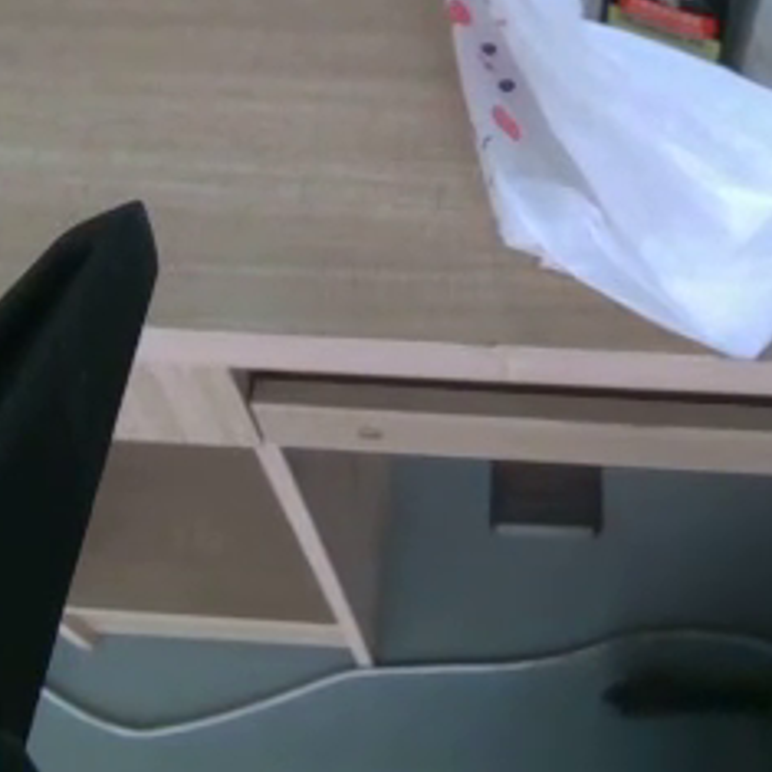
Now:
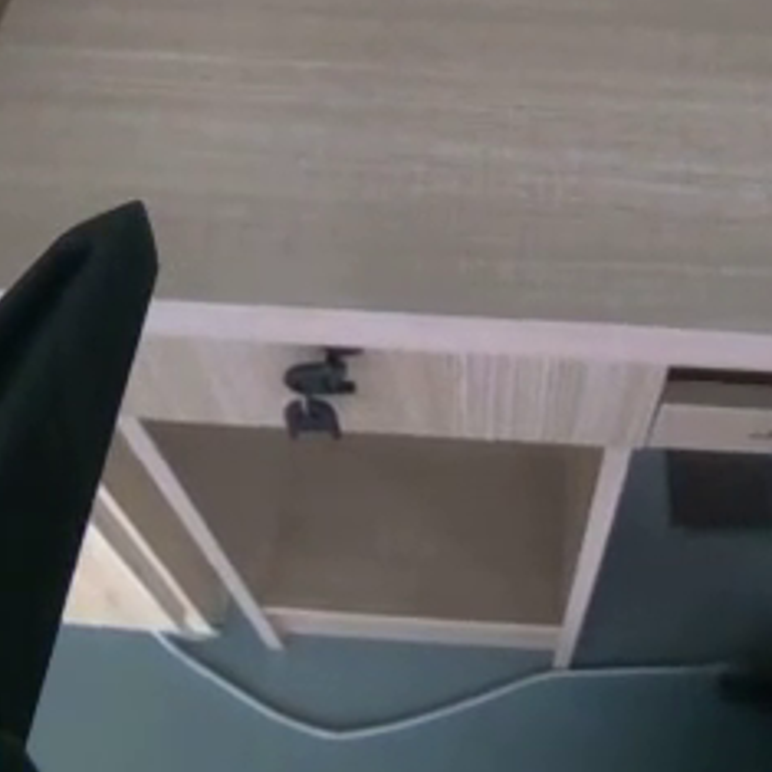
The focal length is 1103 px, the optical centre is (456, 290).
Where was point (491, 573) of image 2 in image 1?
[280, 572]
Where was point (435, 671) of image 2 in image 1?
[240, 670]
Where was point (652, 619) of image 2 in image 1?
[461, 617]
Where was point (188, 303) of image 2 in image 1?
out of view
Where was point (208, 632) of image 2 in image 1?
hidden
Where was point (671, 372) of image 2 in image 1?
[253, 372]
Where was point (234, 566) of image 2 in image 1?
out of view
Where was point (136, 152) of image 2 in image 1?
out of view
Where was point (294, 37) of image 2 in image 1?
out of view
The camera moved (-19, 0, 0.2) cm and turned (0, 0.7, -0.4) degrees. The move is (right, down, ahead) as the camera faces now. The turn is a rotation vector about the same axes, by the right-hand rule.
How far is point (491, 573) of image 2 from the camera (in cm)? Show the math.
Match in image 1: (280, 572)
Lens distortion: small
With the camera's turn undone = (280, 572) rotated by (0, -0.7, 0.4) degrees = (264, 571)
Shift in x = 264 - 491 = -227 px
Pixels from centre = 264 - 456 = -192 px
Depth = (focal length * move right - pixels from centre * move ahead) / shift = (1103 * (-19) - (-192) * 0.2) / (-227) = (-20957 - (-38.4)) / (-227) = -20918.6 / (-227) = 92.2 cm
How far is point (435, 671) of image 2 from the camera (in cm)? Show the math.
Match in image 1: (240, 670)
Lens distortion: small
With the camera's turn undone = (240, 670) rotated by (0, -0.7, 0.4) degrees = (223, 669)
Shift in x = 223 - 435 = -212 px
Pixels from centre = 223 - 456 = -233 px
Depth = (focal length * move right - pixels from centre * move ahead) / shift = (1103 * (-19) - (-233) * 0.2) / (-212) = (-20957 - (-46.6)) / (-212) = -20910.4 / (-212) = 98.6 cm
